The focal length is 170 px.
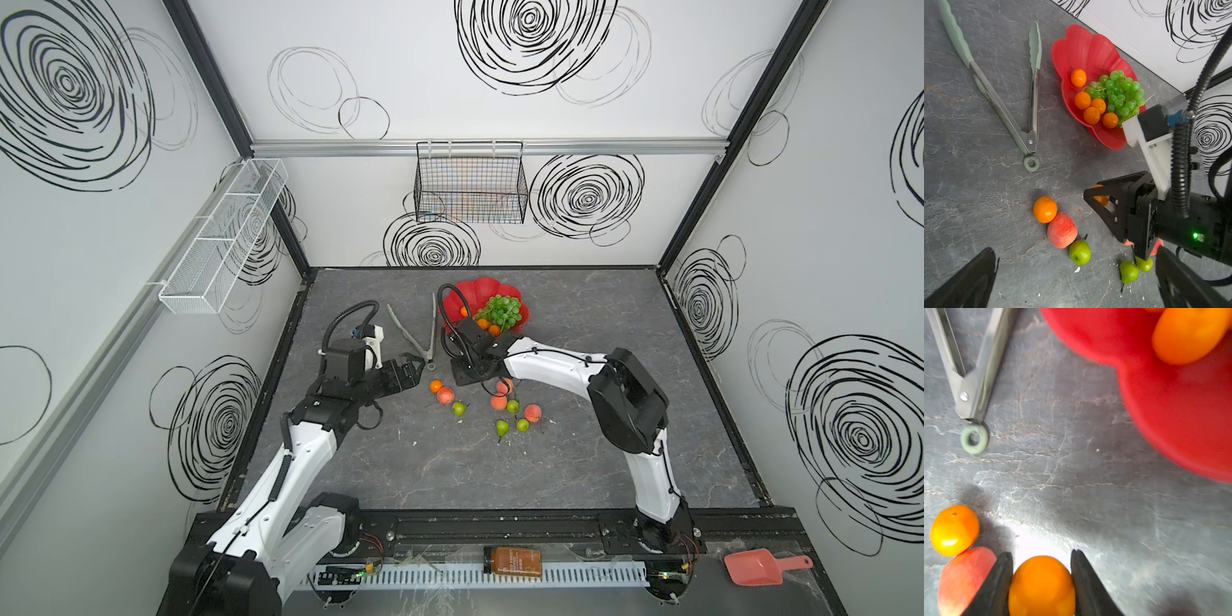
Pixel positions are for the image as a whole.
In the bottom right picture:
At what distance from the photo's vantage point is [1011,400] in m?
0.132

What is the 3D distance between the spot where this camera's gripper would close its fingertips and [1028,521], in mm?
45

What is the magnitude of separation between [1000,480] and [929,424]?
0.270 feet

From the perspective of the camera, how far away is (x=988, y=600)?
0.056m

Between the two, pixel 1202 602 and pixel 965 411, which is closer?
pixel 965 411

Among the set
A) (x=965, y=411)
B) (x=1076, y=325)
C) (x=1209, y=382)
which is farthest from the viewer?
(x=1209, y=382)

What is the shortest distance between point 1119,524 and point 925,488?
0.545 ft

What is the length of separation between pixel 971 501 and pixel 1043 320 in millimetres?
150

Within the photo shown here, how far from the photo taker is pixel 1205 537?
138mm

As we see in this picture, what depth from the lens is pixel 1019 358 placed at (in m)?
0.131

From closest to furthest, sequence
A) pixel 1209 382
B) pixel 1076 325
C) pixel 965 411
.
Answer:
1. pixel 1076 325
2. pixel 965 411
3. pixel 1209 382

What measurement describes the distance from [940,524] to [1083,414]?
12.7 cm

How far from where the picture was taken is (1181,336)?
10.9 cm

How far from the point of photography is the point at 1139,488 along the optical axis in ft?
0.446

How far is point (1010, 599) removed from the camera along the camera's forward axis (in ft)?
0.228

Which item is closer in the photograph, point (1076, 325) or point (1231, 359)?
point (1076, 325)

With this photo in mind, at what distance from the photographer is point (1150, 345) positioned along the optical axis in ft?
0.423

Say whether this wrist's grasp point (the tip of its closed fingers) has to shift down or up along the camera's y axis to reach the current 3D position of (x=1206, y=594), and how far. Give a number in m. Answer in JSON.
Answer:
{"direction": "down", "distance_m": 0.033}

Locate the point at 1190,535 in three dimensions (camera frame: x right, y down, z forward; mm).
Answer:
(73, 47, 137)

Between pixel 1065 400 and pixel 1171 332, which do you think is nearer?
pixel 1171 332

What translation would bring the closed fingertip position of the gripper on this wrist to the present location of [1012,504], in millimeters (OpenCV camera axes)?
(-31, -18, 41)

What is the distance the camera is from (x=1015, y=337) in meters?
0.131

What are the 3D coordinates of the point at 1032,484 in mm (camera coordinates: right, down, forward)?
(-37, 17, 133)

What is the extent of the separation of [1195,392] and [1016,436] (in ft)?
0.413

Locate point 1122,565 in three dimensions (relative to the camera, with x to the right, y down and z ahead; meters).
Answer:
(0.030, 0.070, 0.136)

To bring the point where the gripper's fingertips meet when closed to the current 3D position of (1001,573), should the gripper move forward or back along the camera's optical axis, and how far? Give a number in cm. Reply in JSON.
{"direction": "back", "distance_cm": 2.2}

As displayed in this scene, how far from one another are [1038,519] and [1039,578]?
0.207ft
